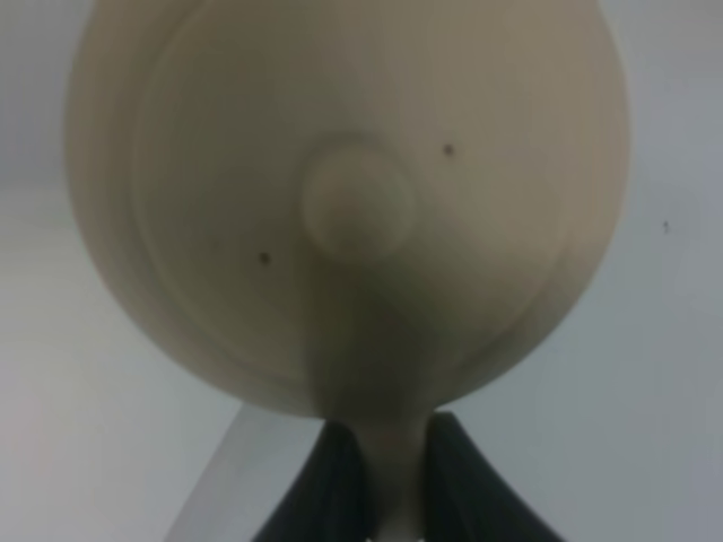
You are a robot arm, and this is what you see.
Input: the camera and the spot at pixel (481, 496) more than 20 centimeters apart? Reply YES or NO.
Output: NO
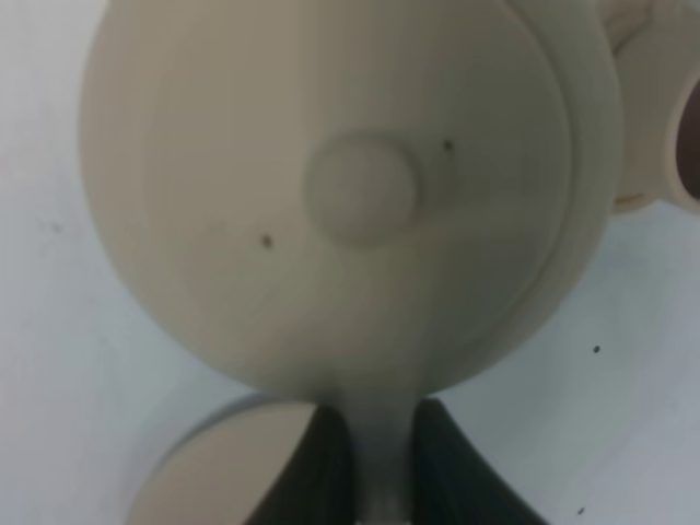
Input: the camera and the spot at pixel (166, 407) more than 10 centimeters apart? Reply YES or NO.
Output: YES
